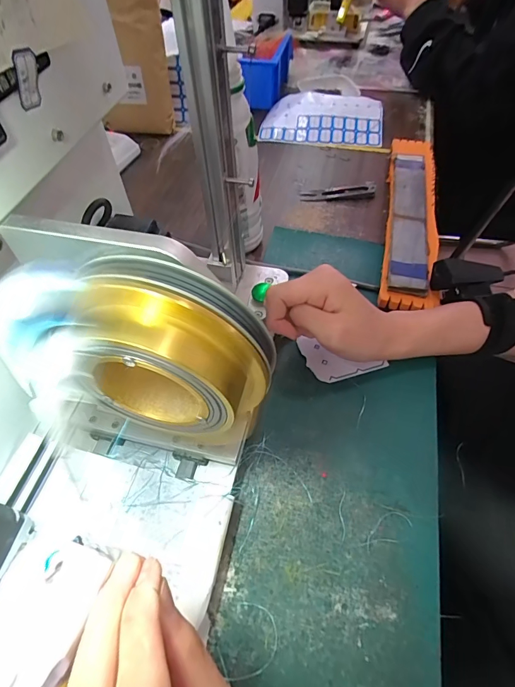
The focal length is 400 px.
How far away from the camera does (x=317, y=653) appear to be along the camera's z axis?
0.263m

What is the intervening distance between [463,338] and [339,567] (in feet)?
0.758

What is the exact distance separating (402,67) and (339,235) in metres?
0.418

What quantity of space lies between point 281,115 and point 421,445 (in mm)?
567

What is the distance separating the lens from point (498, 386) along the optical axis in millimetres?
446

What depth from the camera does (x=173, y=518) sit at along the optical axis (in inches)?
11.31

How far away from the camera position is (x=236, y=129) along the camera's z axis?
0.371 m

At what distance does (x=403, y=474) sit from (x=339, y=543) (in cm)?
8.0

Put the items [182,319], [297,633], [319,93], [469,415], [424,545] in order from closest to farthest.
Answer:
[182,319], [297,633], [424,545], [469,415], [319,93]

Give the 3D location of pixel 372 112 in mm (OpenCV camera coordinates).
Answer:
(187, -376, 645)

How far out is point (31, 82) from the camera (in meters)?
0.225

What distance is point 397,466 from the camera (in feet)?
1.103

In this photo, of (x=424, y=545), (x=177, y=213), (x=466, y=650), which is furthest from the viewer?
(x=177, y=213)

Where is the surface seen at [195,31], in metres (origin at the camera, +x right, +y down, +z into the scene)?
(-0.038, -0.189, 0.240)

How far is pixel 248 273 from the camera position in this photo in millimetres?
446

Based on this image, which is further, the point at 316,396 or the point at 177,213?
the point at 177,213

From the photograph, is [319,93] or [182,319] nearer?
[182,319]

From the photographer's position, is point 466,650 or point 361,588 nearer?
point 361,588

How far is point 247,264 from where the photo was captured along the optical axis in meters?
0.455

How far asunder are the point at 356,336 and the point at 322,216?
0.259 meters

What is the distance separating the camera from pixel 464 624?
0.360 meters

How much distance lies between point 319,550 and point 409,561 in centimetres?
6.6

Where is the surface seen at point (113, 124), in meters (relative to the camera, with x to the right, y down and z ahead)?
(-0.241, -0.368, 0.663)
